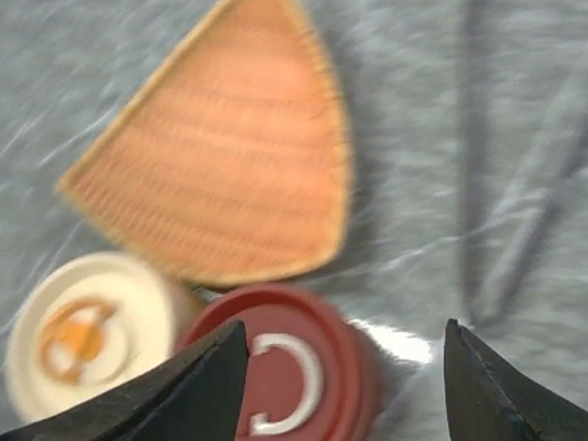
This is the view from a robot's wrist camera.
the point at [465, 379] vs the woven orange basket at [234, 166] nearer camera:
The point at [465, 379].
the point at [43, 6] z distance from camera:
60.6 cm.
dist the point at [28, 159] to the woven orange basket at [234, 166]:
20.8 cm.
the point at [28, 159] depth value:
53.9 cm.
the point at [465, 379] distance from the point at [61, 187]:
40.0 cm.
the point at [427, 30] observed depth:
43.9 cm.
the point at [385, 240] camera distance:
39.0 cm.
